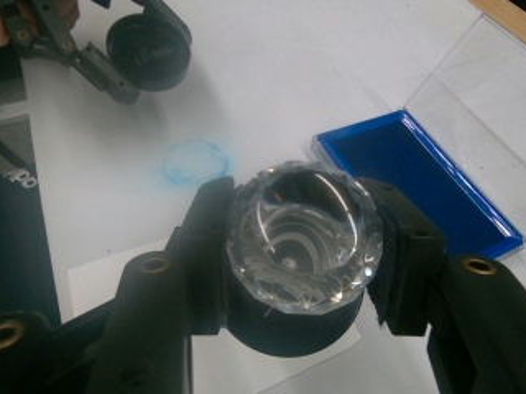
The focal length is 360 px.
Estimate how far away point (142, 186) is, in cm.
25.1
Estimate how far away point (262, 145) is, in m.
0.281
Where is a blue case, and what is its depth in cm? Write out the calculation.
Pixel: (383, 148)
Edge pixels: (351, 126), (514, 247)
Apparent span = sqrt((514 - 351)**2 + (247 - 126)**2) = 203 px
Actual span ~ 13.8 cm
Distance from the camera = focal length * actual span / apparent span = 360 * 13.8 / 203 = 24.5 cm
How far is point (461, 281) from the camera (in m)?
0.065
